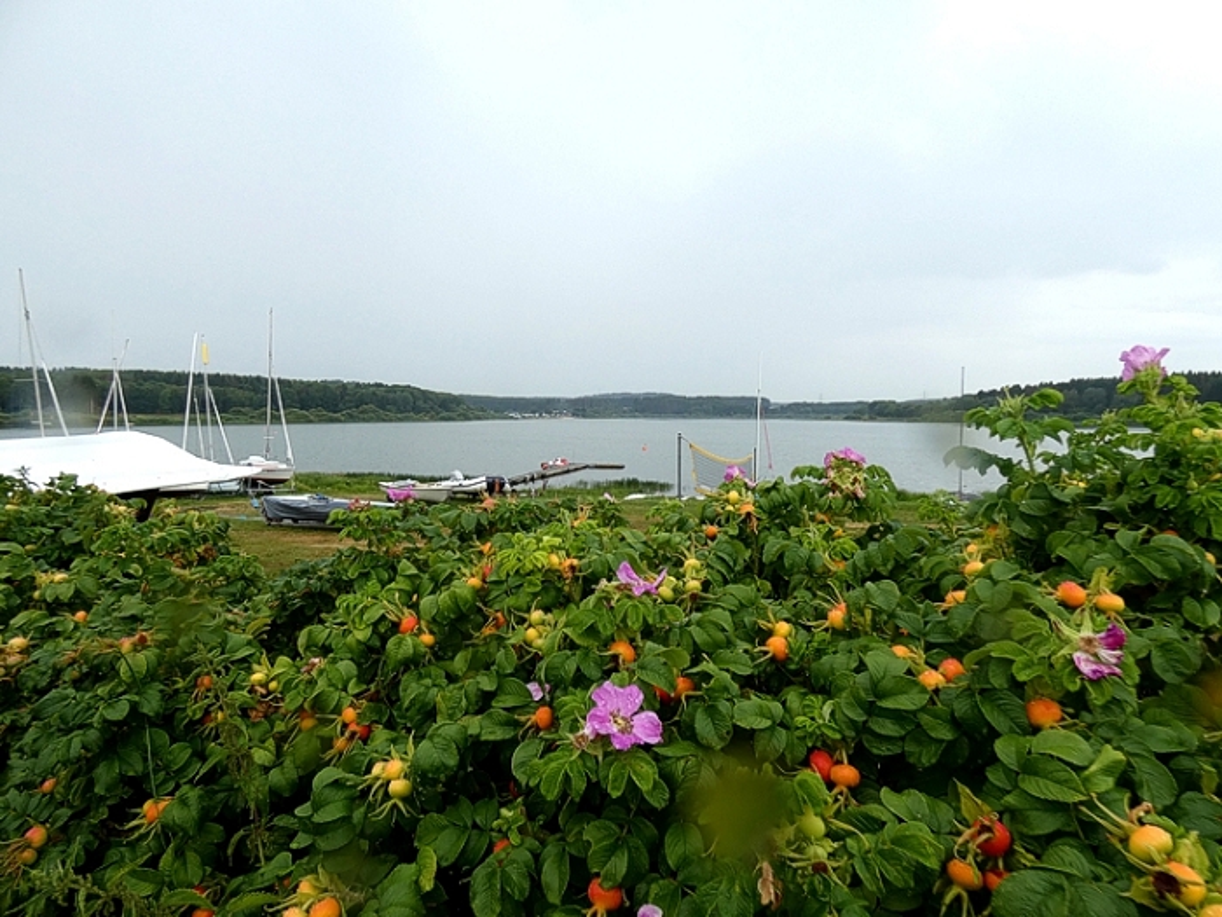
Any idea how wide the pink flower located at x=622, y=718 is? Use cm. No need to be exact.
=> 8 centimeters
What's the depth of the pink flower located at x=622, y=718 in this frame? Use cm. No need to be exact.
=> 72 centimeters
